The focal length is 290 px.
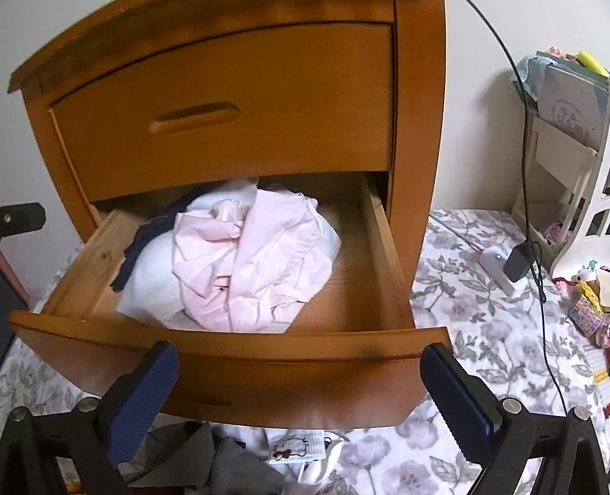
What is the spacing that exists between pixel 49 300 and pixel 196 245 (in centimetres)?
19.2

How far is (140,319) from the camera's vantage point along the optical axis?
0.758ft

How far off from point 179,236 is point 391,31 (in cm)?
27.1

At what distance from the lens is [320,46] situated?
20.4cm

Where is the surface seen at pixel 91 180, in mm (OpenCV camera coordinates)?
(-270, -89, 289)

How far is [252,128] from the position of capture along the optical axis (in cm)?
25.8

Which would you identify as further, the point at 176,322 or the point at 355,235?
the point at 355,235

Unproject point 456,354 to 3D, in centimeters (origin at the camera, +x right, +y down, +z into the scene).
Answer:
(24.1, 16.6, 39.2)

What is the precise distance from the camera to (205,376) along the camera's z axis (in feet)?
0.533

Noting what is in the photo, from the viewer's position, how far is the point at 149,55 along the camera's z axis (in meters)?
0.202

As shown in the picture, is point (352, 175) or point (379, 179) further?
point (352, 175)

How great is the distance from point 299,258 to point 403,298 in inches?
4.51

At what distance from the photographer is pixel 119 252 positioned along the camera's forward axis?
358 mm

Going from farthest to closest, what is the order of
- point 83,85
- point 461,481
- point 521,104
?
point 521,104 > point 461,481 > point 83,85

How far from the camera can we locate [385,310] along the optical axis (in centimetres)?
25.0

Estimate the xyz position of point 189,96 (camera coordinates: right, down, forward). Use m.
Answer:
(-0.109, -0.145, 0.234)

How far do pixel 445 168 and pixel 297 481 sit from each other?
2.296ft

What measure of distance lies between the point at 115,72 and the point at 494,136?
767 mm

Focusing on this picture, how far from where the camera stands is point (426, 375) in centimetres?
10.3

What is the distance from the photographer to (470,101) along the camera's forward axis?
20.95 inches

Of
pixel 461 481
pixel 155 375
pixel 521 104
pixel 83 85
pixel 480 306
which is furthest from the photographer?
pixel 521 104

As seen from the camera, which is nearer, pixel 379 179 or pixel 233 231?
pixel 233 231

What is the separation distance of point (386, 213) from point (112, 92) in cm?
32.6
